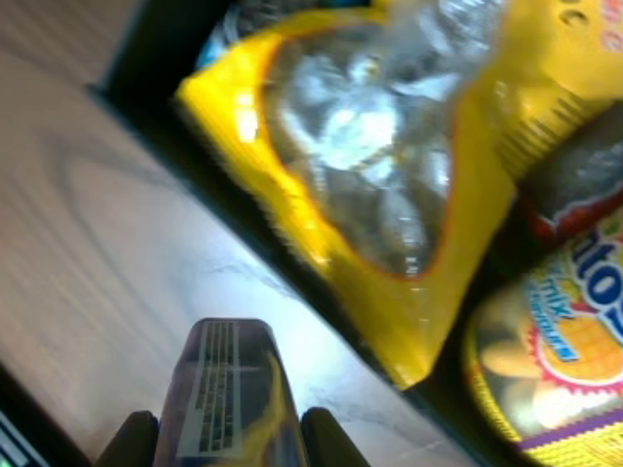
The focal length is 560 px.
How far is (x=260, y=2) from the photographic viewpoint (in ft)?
0.565

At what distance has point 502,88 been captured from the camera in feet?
0.466

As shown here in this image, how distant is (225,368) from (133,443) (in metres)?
0.025

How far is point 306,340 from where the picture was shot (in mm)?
252

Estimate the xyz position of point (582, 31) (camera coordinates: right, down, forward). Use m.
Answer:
(0.056, -0.042, 0.127)

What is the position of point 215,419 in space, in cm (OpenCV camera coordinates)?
(-1.4, 2.7, 8.0)

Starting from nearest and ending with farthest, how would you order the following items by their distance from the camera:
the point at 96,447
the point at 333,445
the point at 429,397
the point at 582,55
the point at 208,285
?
the point at 333,445 → the point at 582,55 → the point at 429,397 → the point at 208,285 → the point at 96,447

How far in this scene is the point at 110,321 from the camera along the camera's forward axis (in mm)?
296

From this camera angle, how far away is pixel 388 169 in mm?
135

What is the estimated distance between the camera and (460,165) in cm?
13.7

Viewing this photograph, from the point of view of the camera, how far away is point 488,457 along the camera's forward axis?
14.9 centimetres

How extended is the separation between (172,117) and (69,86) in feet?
0.388

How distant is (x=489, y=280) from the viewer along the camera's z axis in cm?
17.1

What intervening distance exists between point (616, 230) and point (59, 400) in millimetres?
319

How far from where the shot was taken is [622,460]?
0.141 metres

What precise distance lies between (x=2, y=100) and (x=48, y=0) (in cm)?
6.5

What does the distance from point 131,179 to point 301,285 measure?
146 mm

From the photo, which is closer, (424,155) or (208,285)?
(424,155)

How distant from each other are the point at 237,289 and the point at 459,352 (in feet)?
0.393

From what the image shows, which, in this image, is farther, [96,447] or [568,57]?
[96,447]

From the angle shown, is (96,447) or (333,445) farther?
(96,447)

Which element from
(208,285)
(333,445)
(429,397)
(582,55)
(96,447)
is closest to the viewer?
(333,445)

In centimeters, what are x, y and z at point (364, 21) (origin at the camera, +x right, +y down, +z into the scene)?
(1.2, -5.2, 14.3)
